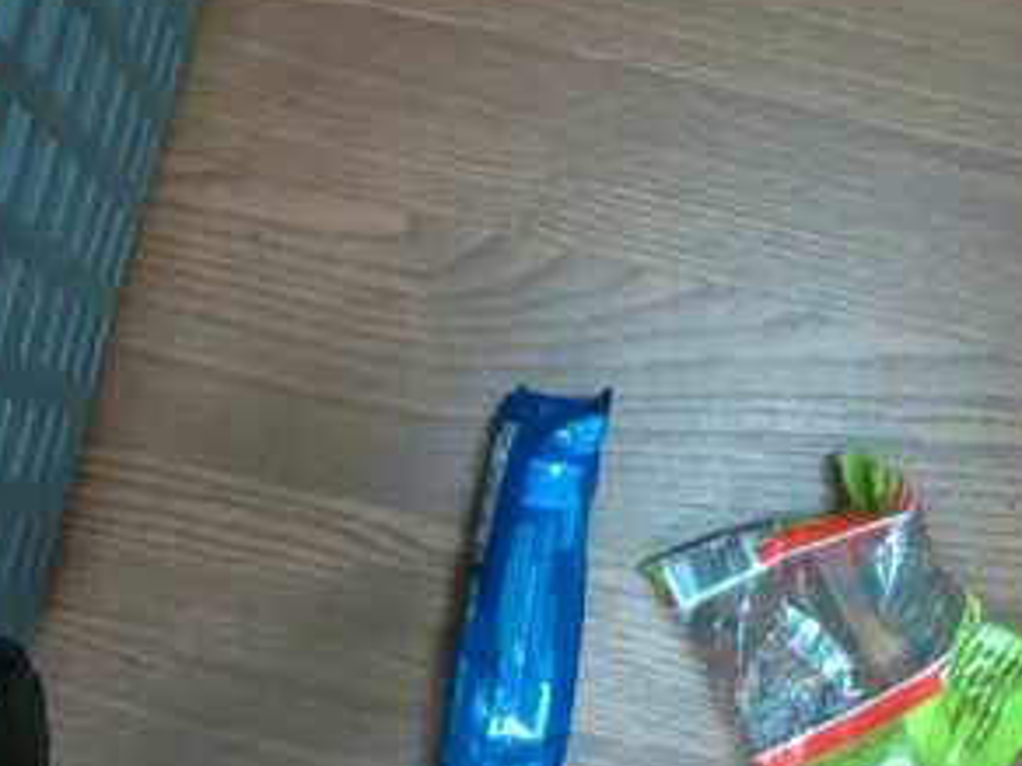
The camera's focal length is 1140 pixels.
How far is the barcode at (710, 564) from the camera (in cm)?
45.8
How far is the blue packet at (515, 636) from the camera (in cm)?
43.6
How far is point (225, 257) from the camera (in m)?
0.479
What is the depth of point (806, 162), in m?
0.515
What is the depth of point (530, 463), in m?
0.432
